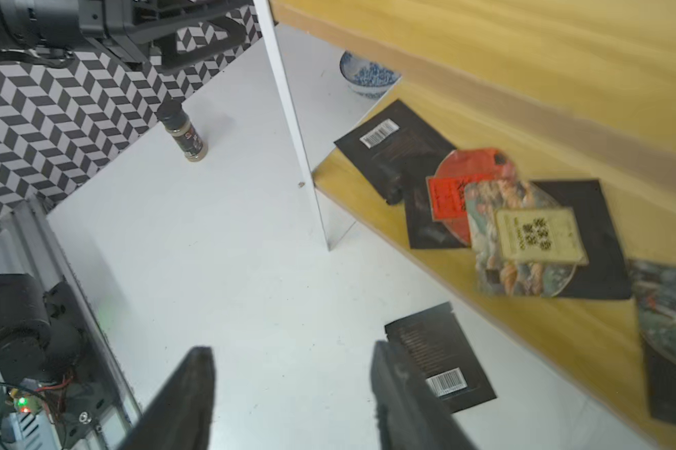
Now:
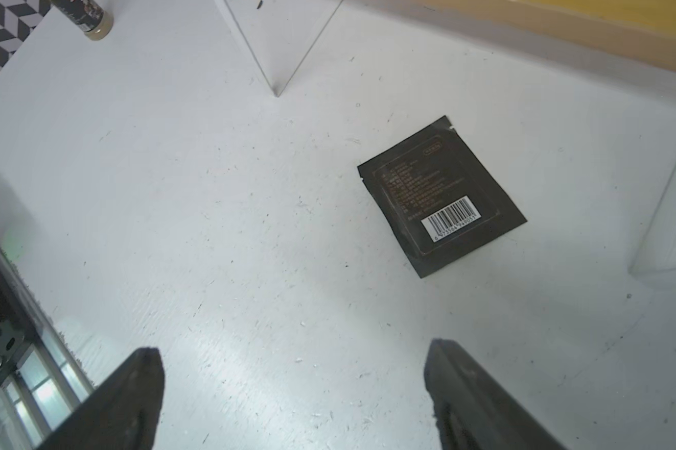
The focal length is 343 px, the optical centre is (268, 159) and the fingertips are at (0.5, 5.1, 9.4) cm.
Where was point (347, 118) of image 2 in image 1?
[379, 282]
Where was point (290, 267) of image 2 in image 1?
[327, 391]
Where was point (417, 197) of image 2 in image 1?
[424, 359]
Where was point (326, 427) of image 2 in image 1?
out of view
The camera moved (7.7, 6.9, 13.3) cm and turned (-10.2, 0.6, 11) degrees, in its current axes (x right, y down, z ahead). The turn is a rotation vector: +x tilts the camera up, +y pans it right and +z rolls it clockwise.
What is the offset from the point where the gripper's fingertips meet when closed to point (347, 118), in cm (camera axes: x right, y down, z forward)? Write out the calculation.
In image 1: (379, 282)
Lens distortion: small, but non-square pixels can throw off triangulation
Depth ≈ 29.1 cm
Right of the camera ≈ 6.7 cm
Down from the camera ≈ -3.3 cm
From the fingertips = (right, down, depth) - fingertips = (6.7, -3.3, 29.1) - (0.5, 5.1, 9.4) = (6.2, -8.4, 19.7) cm
Between the fingers? no
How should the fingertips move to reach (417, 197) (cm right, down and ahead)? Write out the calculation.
In image 1: (424, 359)
Lens distortion: small, but non-square pixels can throw off triangulation
Depth ≈ 25.0 cm
Right of the camera ≈ 10.8 cm
Down from the camera ≈ 2.5 cm
From the fingertips = (right, down, depth) - fingertips = (10.8, 2.5, 25.0) - (0.5, 5.1, 9.4) = (10.3, -2.6, 15.6) cm
Between the fingers? no
